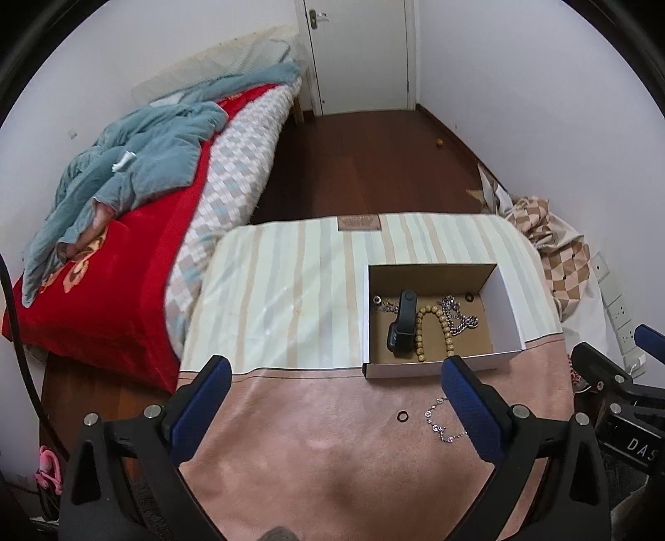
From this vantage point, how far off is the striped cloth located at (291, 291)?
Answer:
37.7 cm
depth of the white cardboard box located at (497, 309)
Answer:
28.4 cm
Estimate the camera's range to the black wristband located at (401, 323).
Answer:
28.2 cm
